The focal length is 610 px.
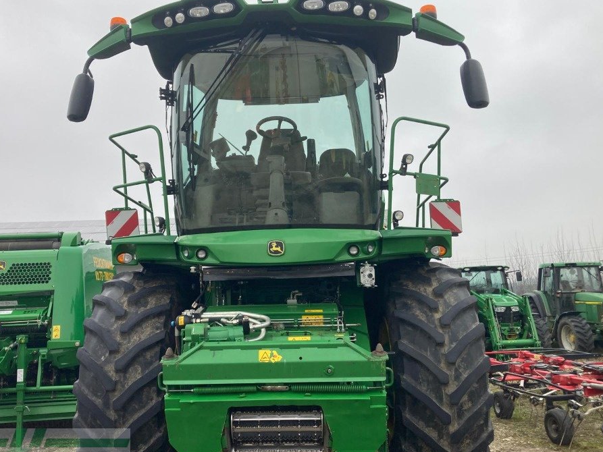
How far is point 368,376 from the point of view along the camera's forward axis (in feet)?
10.4

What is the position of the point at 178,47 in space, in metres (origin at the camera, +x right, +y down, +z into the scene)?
(-0.91, -1.32, 4.53)

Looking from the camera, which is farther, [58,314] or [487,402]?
[58,314]

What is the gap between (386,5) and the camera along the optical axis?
4.34 m

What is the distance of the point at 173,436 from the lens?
10.4 feet

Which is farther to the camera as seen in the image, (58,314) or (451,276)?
(58,314)

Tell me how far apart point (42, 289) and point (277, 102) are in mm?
4196

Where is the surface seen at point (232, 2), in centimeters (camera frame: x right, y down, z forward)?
(-46, -151, 415)

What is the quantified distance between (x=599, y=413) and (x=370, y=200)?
458 cm

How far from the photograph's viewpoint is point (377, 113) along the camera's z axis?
469 cm

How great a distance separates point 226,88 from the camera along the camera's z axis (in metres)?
4.37

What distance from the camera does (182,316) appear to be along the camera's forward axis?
377 cm

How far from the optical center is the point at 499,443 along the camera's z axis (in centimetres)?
597

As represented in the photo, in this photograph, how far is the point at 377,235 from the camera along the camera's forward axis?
158 inches

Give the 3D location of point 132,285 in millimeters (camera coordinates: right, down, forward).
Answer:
(-1125, 398, 4073)

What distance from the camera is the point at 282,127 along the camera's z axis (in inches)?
171

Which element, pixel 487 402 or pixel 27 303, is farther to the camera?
pixel 27 303

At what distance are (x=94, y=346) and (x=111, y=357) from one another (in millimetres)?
145

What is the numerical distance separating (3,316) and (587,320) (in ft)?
44.3

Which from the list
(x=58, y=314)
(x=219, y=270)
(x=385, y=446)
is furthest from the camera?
(x=58, y=314)

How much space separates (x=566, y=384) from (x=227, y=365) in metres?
4.67

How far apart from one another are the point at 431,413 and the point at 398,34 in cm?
268

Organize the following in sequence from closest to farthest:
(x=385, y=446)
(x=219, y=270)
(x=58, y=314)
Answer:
(x=385, y=446)
(x=219, y=270)
(x=58, y=314)
